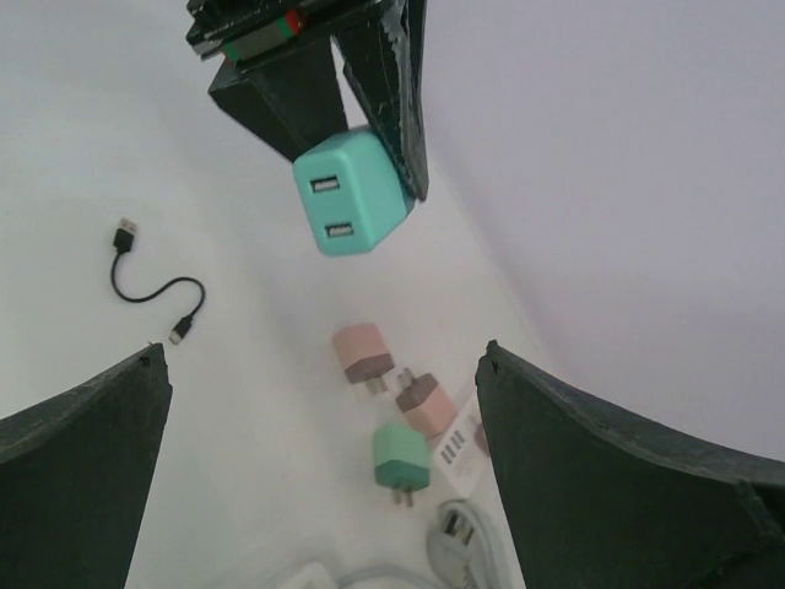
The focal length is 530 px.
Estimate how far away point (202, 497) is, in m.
0.336
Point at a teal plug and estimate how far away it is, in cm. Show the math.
Location: (358, 205)
Endpoints: (319, 143), (377, 243)
Apparent span = √((377 - 319)² + (243 - 143)²) = 116 px
Actual span ≈ 4.1 cm
Depth = focal length × actual span / apparent span = 530 × 4.1 / 116 = 18.7 cm
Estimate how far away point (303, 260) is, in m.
0.503
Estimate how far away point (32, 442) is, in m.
0.082
